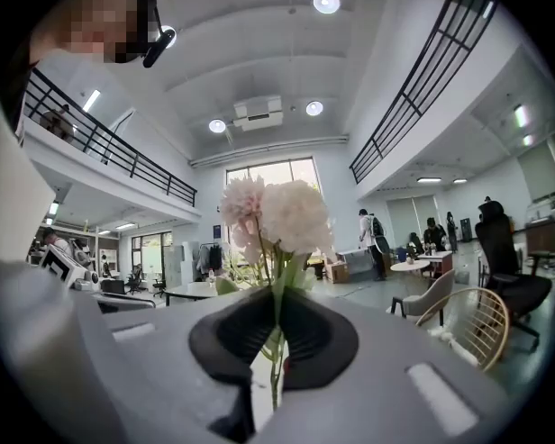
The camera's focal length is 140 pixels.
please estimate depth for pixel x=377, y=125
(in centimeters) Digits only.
263.8
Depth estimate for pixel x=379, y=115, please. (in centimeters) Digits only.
240.0
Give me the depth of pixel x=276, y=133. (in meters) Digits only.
4.753
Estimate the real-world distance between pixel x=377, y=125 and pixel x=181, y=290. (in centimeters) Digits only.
528.4
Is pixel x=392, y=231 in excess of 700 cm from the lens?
nope
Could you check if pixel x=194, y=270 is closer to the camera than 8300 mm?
yep
